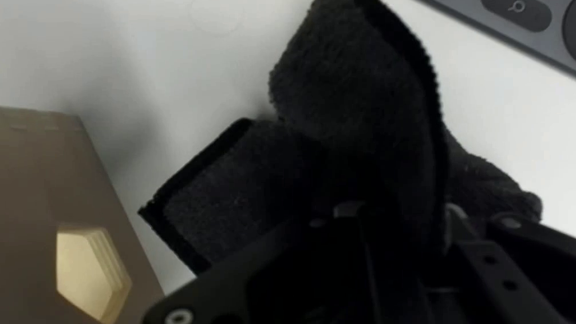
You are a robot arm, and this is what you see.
farther object (the surface at column 157, row 146 | the surface at column 476, row 247): The surface at column 157, row 146
the surface at column 105, row 37 distance from viewpoint: 199mm
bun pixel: Bun not found
range to the dark remote located at column 519, row 8: 182mm
depth of the wooden shape box located at column 21, row 168: 151mm
